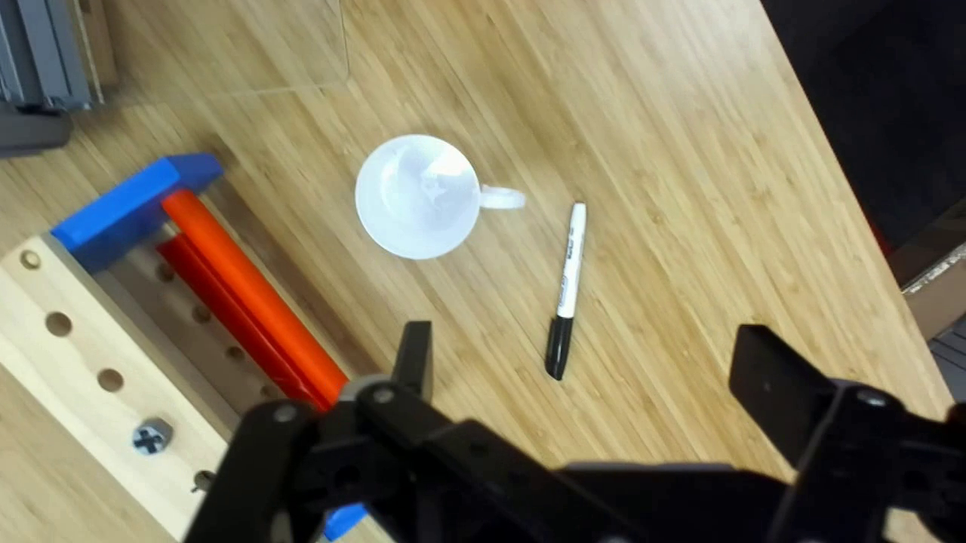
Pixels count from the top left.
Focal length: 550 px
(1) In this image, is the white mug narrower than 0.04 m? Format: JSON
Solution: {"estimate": false}
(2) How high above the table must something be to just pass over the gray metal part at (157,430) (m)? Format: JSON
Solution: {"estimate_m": 0.130}
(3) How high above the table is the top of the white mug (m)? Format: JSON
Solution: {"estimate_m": 0.083}
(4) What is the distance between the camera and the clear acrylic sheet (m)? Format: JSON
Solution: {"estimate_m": 0.371}
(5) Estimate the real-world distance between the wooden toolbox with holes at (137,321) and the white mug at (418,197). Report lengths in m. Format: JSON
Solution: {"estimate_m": 0.233}
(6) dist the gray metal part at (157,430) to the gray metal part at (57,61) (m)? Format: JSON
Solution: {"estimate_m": 0.211}
